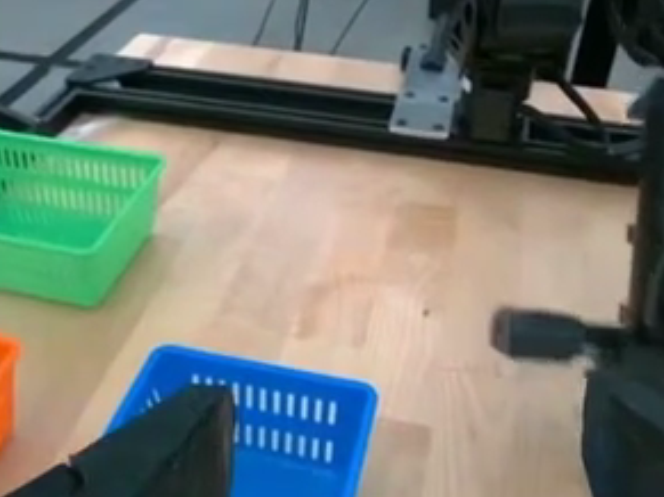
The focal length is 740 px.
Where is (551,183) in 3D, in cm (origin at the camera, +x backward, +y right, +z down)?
(-59.6, 17.7, -5.2)

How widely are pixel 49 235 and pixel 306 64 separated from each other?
32.6cm

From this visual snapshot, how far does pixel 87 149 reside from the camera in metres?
0.513

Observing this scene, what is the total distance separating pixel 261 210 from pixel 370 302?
0.127m

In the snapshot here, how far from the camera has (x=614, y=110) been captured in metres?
0.682

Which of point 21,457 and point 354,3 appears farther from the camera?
point 354,3

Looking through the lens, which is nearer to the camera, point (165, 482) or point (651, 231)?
point (165, 482)

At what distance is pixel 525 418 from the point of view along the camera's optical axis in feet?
1.337

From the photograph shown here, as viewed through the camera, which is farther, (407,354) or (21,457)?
(407,354)

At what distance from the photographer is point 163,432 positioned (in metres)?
0.082

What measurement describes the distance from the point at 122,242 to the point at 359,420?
0.696 ft

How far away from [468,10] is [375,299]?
241 mm

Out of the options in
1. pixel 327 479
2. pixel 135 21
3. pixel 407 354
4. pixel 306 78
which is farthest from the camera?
pixel 135 21

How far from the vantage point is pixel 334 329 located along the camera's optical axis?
45.8cm

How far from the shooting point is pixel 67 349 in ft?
1.434

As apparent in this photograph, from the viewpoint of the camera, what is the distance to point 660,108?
0.339m

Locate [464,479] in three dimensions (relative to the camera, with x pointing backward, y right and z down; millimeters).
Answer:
(-374, 68, 118)

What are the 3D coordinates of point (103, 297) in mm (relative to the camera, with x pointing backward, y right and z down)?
(-472, -146, 32)

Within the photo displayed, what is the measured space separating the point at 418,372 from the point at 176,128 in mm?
335

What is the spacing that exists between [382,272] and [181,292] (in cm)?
13.5

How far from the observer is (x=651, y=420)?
8.6cm

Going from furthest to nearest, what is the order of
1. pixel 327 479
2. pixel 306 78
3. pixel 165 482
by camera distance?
pixel 306 78, pixel 327 479, pixel 165 482

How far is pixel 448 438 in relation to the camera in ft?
1.294
